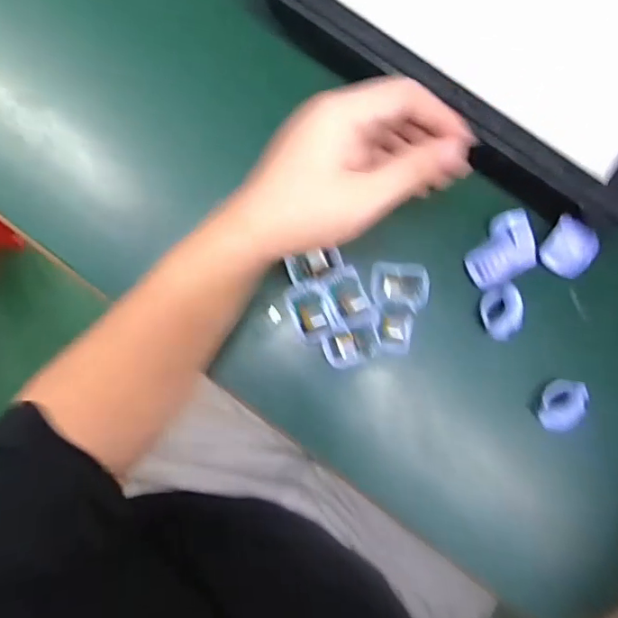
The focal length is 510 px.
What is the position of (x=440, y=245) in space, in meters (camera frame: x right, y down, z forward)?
(0.125, -0.060, 0.487)

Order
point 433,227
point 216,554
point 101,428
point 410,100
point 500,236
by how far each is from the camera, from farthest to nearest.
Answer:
point 433,227, point 216,554, point 500,236, point 101,428, point 410,100

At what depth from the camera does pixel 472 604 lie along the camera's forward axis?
20.93 inches

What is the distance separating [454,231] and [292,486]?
0.296 metres

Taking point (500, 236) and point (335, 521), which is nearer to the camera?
point (500, 236)

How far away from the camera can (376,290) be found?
403 millimetres

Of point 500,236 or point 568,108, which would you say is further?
point 568,108

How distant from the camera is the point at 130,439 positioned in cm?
36.4

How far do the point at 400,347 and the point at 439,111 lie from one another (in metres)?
0.176

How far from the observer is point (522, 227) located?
396 millimetres

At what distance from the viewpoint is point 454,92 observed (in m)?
0.352

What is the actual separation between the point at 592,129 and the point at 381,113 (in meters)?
0.258

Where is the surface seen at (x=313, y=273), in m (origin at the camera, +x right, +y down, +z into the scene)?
(0.004, -0.028, 0.408)

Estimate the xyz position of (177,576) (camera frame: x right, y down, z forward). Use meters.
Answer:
(-0.107, 0.217, 0.418)

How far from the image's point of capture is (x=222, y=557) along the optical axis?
442mm

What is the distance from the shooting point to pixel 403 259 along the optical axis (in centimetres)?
52.1

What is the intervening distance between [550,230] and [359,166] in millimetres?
179

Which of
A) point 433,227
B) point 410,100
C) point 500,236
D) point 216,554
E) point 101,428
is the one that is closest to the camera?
point 410,100

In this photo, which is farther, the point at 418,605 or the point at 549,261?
the point at 418,605

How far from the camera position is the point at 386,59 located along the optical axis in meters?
0.361

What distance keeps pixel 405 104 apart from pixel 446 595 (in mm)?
497

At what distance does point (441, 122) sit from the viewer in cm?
30.4

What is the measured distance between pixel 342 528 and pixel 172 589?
0.597ft
